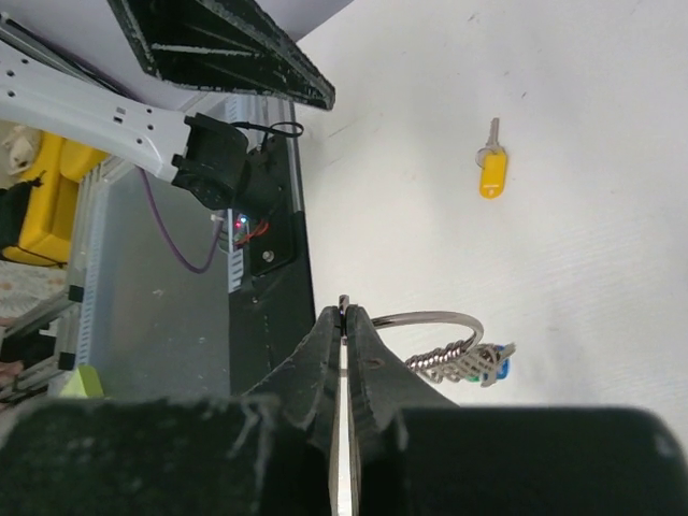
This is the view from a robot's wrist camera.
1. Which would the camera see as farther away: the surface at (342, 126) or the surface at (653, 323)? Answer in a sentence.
Between the surface at (342, 126) and the surface at (653, 323), the object deeper in the scene is the surface at (342, 126).
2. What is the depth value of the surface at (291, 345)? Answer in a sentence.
In camera coordinates, the surface at (291, 345) has a depth of 0.512 metres.
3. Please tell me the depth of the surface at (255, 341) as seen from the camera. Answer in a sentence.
From the look of it, the surface at (255, 341) is 0.548 metres from the camera.
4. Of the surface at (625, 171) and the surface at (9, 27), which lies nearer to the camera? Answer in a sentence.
Between the surface at (625, 171) and the surface at (9, 27), the one that comes first in depth is the surface at (625, 171).
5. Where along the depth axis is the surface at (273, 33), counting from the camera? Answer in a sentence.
The distance between the lens and the surface at (273, 33) is 0.178 metres.
